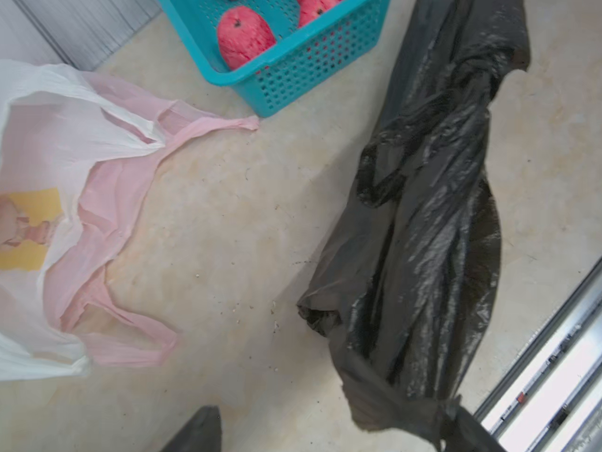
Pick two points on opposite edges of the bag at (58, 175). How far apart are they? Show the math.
Actual size ≈ 28.0 cm
Edges: (58, 65), (58, 375)
Size in pixels = 375 - 65 = 310 px
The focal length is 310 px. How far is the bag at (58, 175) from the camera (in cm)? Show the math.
Depth = focal length × actual size / size in pixels = 310 × 28.0 / 310 = 28.0 cm
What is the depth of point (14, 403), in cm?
34.8
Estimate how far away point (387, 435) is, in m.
0.290
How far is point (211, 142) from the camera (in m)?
0.415
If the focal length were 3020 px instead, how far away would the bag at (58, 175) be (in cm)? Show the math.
Depth = focal length × actual size / size in pixels = 3020 × 28.0 / 310 = 272.8 cm
